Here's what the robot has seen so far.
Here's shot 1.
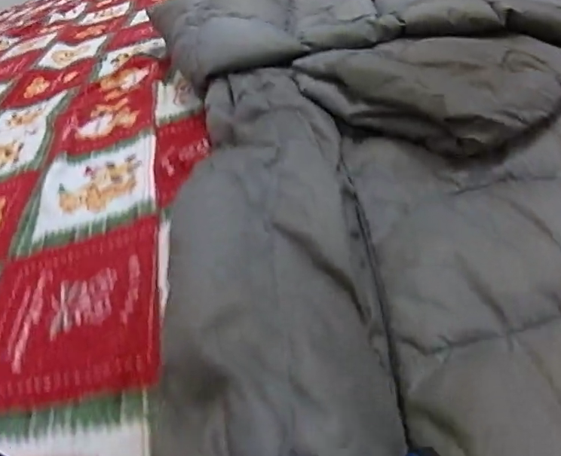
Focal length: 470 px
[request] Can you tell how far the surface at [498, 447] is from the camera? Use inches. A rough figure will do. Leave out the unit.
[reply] 4
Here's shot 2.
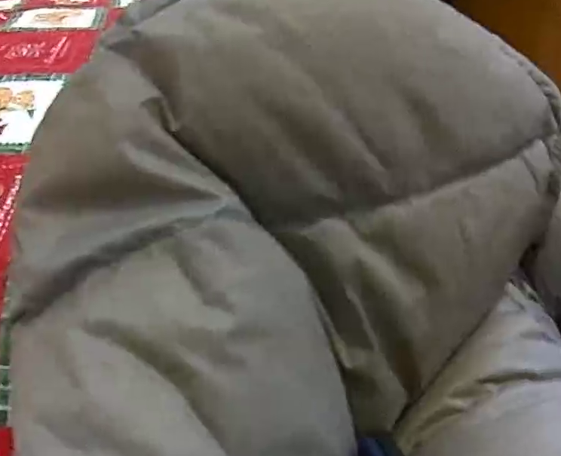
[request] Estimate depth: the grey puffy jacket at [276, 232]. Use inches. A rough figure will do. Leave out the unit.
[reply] 4
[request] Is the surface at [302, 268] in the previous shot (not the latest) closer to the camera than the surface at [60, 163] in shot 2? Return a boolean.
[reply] false
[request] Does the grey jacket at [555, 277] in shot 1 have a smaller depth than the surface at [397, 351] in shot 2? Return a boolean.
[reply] false
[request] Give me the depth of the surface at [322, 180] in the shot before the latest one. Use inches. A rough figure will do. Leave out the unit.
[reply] 6
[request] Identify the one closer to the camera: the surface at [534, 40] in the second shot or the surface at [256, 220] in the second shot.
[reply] surface at [256, 220] in the second shot
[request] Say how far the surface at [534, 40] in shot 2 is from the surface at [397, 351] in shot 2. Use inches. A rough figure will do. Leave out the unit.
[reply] 99
